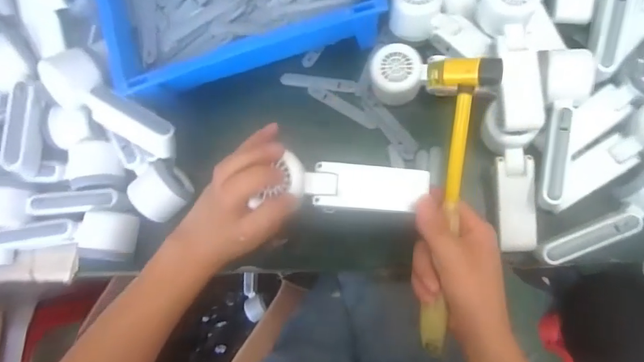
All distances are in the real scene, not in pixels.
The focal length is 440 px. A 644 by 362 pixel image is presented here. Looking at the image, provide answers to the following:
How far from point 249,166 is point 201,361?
33.36 inches

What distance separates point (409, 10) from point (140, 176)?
35.2cm

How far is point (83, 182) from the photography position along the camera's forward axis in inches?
20.78

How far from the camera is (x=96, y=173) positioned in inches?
20.86

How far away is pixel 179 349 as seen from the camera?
40.73 inches

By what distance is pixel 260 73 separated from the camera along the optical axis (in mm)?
538

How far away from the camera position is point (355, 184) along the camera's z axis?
0.391 meters

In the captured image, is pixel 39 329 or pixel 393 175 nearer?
pixel 393 175

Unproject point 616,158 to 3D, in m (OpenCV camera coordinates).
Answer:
(0.311, -0.023, 0.439)

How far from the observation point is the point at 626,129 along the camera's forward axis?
443 millimetres

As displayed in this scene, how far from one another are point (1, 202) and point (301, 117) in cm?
36.9

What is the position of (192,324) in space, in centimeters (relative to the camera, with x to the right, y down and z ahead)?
(-30.7, 34.3, 105.1)

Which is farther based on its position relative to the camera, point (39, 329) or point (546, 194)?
point (39, 329)

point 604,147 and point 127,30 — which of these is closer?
point 604,147

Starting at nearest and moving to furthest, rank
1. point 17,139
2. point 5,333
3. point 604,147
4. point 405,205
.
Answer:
point 405,205, point 604,147, point 17,139, point 5,333

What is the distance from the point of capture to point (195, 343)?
1046 millimetres

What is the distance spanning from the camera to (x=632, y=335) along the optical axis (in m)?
0.470

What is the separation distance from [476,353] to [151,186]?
15.20 inches

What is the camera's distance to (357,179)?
39.1 cm

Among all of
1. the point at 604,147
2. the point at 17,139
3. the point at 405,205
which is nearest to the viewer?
the point at 405,205

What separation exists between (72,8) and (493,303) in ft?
1.834

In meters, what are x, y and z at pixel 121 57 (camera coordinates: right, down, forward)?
(-0.218, -0.134, 0.503)

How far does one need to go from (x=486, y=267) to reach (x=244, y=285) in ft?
2.477
